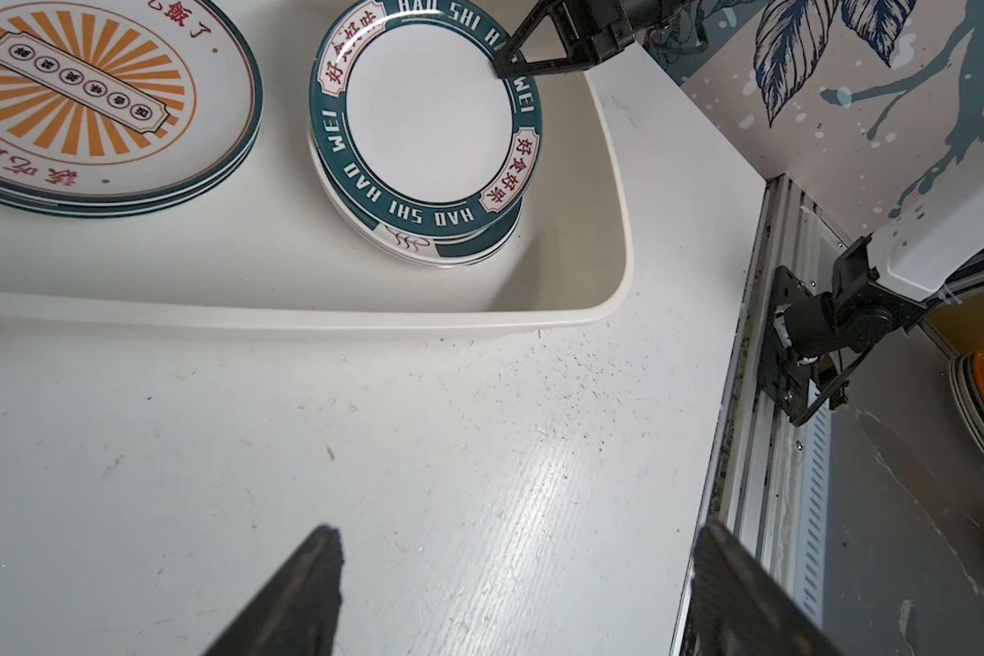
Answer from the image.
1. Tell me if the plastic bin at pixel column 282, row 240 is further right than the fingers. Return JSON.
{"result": false}
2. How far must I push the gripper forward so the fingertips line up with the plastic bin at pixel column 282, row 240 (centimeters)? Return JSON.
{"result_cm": 25.4}
